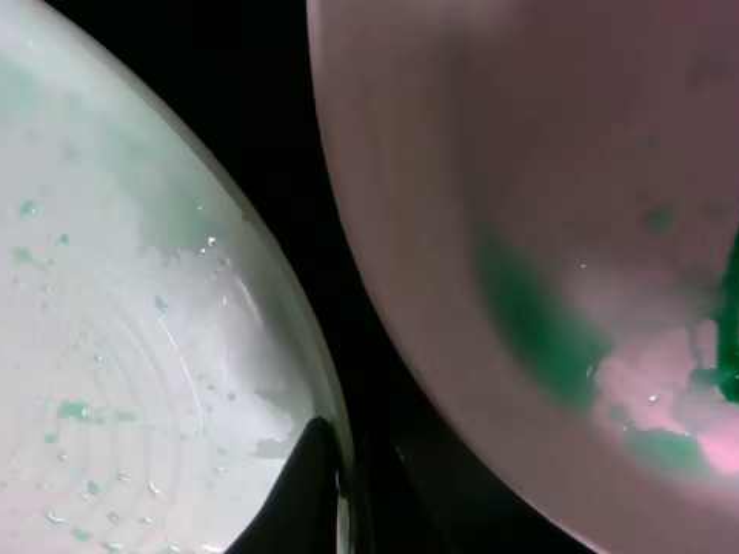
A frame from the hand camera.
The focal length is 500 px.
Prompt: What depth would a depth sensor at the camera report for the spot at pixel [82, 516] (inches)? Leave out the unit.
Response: 4.6

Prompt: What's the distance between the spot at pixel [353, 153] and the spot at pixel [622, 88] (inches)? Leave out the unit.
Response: 1.6

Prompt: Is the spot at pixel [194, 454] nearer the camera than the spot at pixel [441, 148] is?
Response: No

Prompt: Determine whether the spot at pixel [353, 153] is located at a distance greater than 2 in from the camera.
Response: Yes

